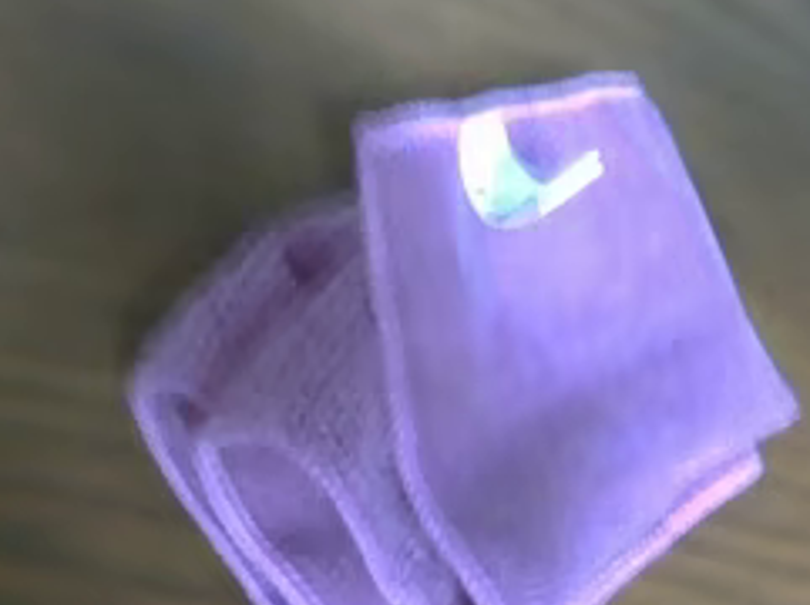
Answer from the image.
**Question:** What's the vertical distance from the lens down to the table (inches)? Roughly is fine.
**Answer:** It's 9 inches up.

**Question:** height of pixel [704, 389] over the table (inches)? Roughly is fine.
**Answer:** Its height is 2 inches.

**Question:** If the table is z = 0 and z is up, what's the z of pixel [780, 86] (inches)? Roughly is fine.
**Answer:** It's 0 inches up.

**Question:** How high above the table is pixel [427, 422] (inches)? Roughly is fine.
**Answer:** It's 2 inches up.

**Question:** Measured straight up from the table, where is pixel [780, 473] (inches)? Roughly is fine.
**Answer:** Its height is 0 inches.

